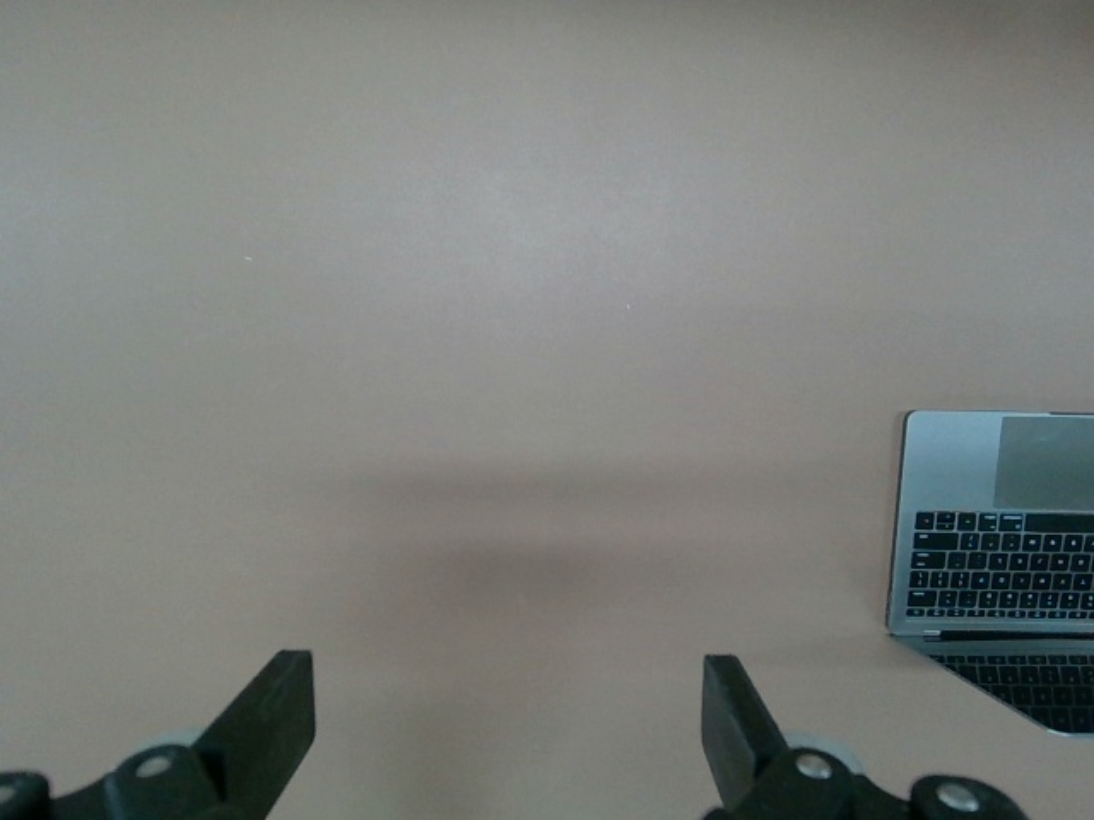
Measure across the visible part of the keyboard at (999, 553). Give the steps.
True span ≈ 9.9 cm
Endpoints: (999, 617), (1000, 513)
Span in the image = √((1000 - 999)² + (617 - 513)²) = 104 px
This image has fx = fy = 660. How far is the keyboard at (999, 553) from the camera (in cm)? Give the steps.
Distance from the camera = focal length · true span / span in the image = 660 · 9.9 / 104 = 62.8 cm
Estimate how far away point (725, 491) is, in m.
0.596
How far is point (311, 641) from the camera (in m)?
0.616
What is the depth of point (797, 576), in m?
0.606
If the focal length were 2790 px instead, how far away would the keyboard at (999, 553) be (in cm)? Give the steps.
Distance from the camera = focal length · true span / span in the image = 2790 · 9.9 / 104 = 265.6 cm
